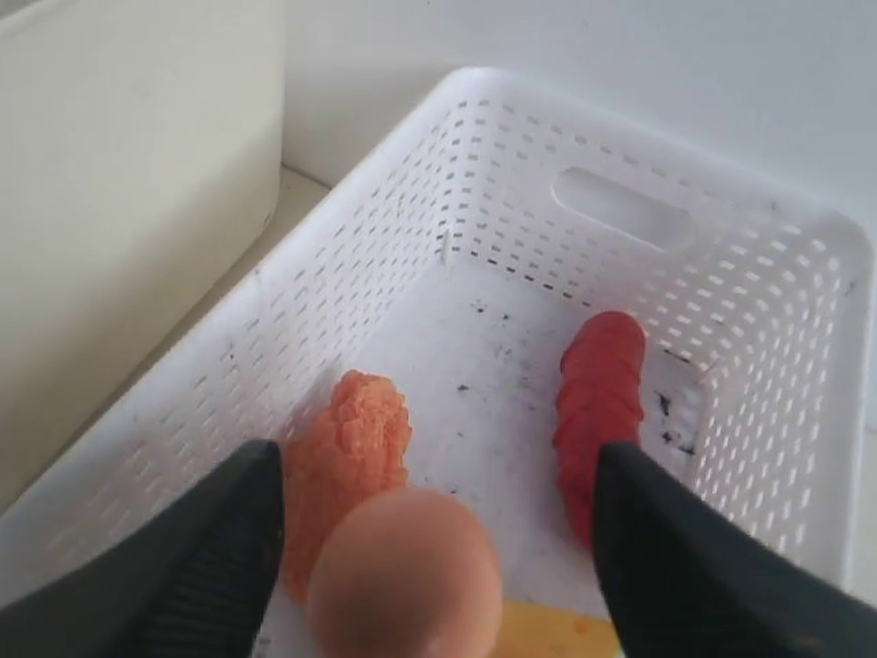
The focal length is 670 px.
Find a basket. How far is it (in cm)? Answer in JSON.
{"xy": [644, 221], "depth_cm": 24.6}
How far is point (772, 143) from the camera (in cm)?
21.6
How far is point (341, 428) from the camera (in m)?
0.208
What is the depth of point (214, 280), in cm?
26.1
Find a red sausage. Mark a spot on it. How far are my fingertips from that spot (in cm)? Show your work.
Where the fingertips would meet: pixel (444, 491), depth ≈ 12.0 cm
Red sausage: pixel (599, 398), depth ≈ 23.1 cm
Ahead = object depth - fingertip depth = 23.1 - 12.0 = 11.1 cm
Right of the fingertips ≈ 5.4 cm
Down from the fingertips ≈ -0.1 cm
Total distance = √(ahead² + right² + down²) = √(11.1² + 5.4² + (-0.1)²) = 12.3 cm
